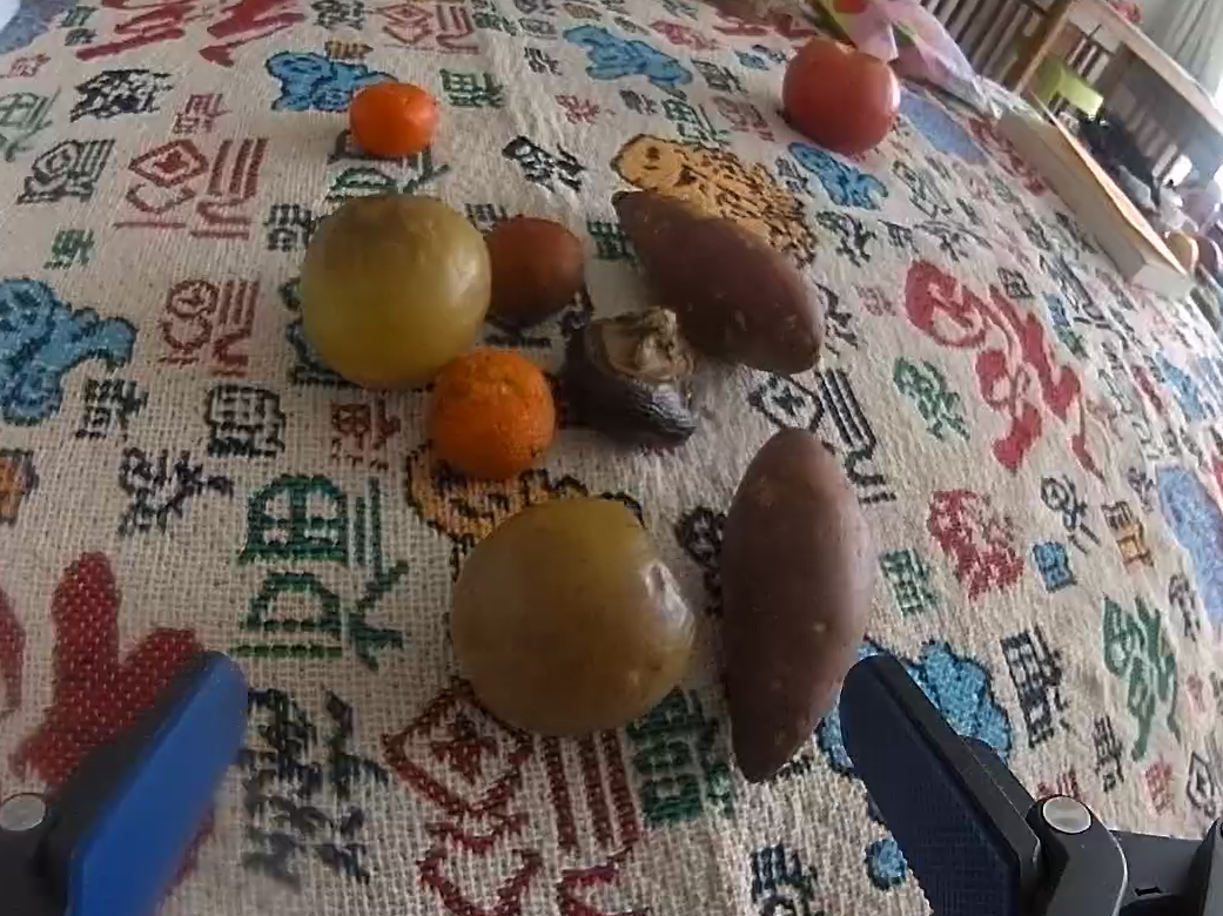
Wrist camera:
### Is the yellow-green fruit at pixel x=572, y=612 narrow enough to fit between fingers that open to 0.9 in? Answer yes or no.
No.

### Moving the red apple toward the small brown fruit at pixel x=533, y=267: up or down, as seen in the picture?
Down.

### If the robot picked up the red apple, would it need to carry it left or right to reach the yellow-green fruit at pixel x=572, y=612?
Left.

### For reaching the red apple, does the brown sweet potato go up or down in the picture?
Up.

